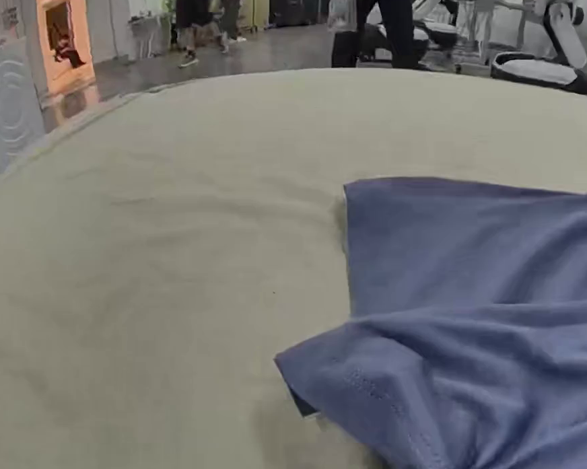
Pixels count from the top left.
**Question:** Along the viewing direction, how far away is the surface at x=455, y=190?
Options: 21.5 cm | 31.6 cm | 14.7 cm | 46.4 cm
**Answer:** 31.6 cm

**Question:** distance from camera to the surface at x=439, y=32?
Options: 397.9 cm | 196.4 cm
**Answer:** 397.9 cm

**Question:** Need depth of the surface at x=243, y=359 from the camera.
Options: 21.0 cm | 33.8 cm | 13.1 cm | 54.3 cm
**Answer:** 21.0 cm

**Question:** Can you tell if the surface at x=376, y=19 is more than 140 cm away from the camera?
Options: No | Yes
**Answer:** Yes

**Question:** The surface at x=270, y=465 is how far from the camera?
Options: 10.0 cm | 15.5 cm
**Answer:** 15.5 cm

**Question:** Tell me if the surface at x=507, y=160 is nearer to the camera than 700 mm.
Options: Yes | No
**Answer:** Yes

